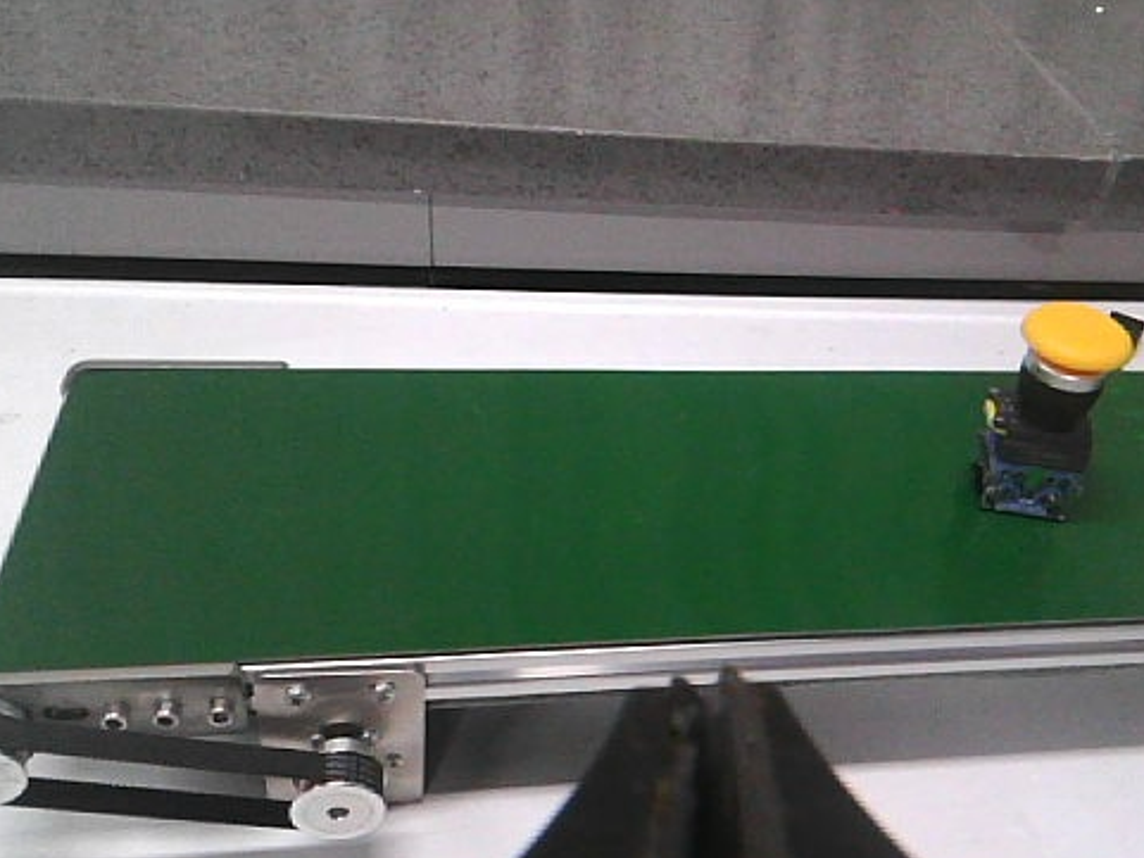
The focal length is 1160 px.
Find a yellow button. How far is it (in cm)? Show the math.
Pixel: (1071, 333)
Edges: (1026, 338), (1130, 338)
Size in pixels = 1130 - 1026 = 104 px
Actual size ~ 3.9 cm
Distance from the camera = focal length * actual size / size in pixels = 1160 * 3.9 / 104 = 43.5 cm
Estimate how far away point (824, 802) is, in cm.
9.3
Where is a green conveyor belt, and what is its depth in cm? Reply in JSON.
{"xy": [220, 516], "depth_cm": 39.1}
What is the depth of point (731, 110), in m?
0.63
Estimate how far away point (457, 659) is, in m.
0.36
